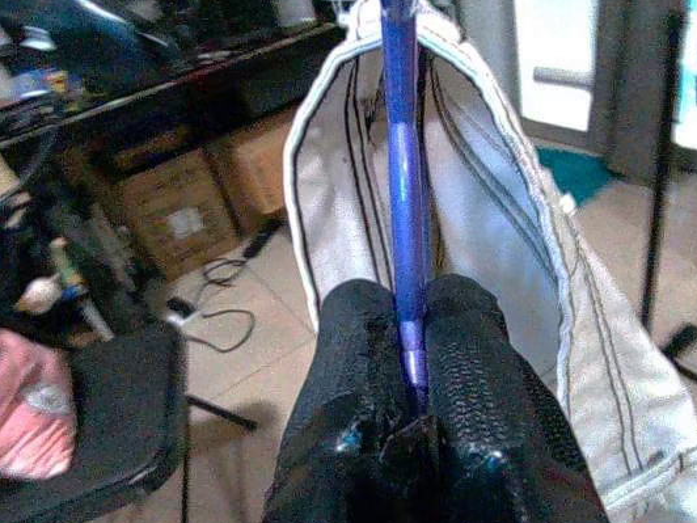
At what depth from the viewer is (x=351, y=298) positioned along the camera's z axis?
0.291 ft

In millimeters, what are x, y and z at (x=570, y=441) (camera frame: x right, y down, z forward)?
(26, 21, 61)

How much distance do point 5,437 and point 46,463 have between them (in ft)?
0.230

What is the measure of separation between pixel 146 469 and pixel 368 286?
0.829 metres

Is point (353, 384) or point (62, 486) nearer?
point (353, 384)

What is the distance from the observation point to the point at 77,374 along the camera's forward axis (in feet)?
3.135

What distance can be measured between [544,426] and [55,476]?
0.921 metres

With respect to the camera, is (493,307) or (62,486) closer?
(493,307)

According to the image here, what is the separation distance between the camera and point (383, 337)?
7.8 cm

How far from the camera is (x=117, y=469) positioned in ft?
2.622

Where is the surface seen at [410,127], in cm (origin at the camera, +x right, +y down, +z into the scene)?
(1.1, -2.3, 8.9)

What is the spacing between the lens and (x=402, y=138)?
0.290ft

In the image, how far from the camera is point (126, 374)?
3.080ft

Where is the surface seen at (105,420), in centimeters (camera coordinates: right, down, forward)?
(-39.0, 25.5, 86.8)

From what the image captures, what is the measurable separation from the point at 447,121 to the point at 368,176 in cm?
2.7

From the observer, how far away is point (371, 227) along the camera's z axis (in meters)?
0.153

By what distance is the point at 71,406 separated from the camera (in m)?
0.853

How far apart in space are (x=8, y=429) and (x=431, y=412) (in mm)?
881

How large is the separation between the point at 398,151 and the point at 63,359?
0.975m

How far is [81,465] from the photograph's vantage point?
2.655ft
